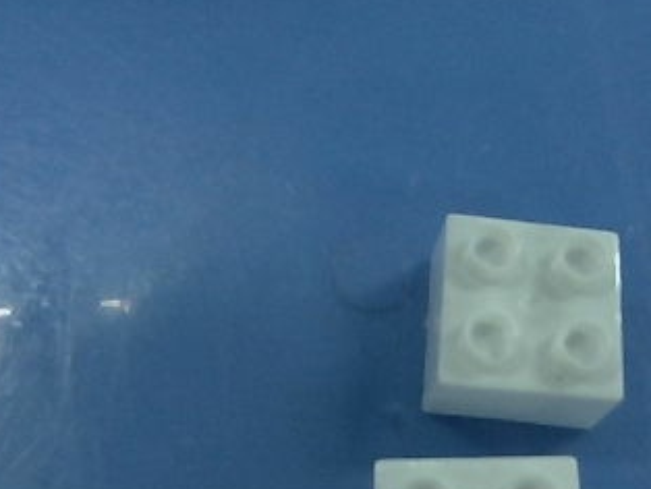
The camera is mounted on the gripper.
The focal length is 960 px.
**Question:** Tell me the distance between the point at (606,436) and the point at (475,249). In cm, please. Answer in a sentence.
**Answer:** The segment joining the point at (606,436) and the point at (475,249) has a length of 4.4 centimeters.

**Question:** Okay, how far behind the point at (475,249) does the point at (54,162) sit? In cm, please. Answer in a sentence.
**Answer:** Along the optical axis, the point at (54,162) is offset behind the point at (475,249) by 2.7 centimeters.

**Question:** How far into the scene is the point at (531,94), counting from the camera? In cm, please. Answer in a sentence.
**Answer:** As far as I can tell, the point at (531,94) is 20.5 centimeters from the camera.

